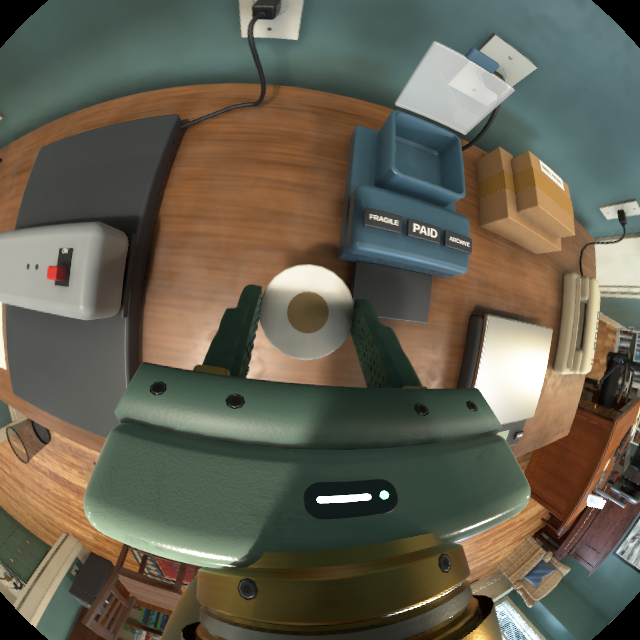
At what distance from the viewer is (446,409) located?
0.07m

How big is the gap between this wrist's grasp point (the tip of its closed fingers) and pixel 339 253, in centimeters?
13.0

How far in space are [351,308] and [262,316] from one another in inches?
2.04

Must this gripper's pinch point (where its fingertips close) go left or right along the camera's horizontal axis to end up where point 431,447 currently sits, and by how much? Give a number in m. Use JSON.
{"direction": "right", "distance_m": 0.036}

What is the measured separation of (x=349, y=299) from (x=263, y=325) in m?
0.05

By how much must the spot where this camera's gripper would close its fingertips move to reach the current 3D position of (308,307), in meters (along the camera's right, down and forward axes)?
(0.001, 0.001, -0.009)

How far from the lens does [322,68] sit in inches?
9.09

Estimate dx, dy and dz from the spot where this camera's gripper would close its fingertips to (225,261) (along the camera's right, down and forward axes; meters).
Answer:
(-0.095, -0.055, 0.105)

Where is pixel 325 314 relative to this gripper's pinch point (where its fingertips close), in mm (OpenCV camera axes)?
(11, 5, -7)

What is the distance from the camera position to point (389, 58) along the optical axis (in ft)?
0.64

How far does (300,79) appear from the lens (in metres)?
0.26

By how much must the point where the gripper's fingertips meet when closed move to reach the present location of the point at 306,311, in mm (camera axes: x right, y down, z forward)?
(0, 3, -9)

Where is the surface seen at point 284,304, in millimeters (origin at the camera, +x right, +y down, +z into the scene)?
(-20, -9, 142)

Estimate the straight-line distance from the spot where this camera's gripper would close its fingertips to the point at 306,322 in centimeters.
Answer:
1.3

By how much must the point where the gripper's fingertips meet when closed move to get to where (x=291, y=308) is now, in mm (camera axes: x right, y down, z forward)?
(-8, 2, -10)

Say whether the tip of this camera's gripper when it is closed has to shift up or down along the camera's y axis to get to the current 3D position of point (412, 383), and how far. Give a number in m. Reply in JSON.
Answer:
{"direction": "down", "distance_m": 0.033}

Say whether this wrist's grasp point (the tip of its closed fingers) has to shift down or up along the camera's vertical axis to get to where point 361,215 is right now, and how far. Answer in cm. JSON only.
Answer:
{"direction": "up", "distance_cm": 8.8}

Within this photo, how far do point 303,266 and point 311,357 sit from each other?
0.173ft

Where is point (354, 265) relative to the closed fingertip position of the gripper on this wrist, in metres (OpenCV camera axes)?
(0.046, -0.052, 0.122)

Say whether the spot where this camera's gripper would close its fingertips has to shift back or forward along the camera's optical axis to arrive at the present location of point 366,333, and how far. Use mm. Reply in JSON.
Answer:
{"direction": "back", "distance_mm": 28}
